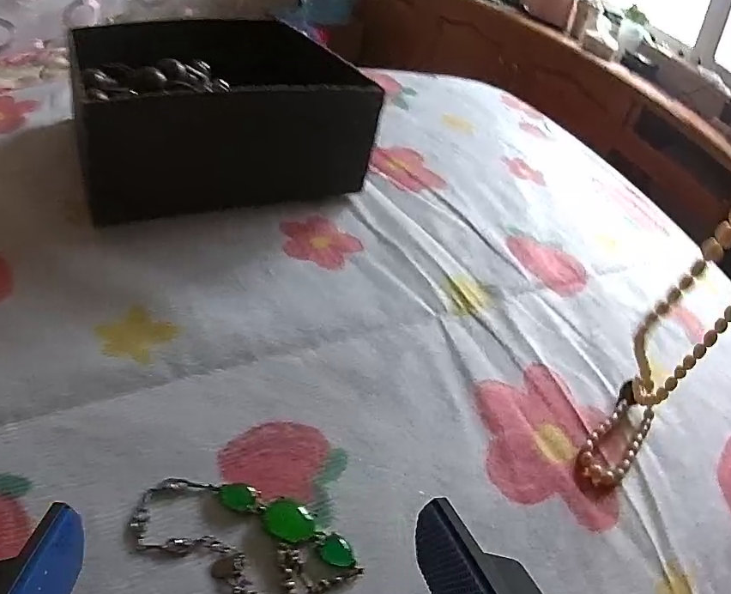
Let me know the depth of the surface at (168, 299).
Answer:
17.4 centimeters.
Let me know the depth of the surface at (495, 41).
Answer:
143.6 centimeters.
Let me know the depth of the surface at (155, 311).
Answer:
16.9 centimeters.
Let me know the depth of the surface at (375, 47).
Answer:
182.1 centimeters.
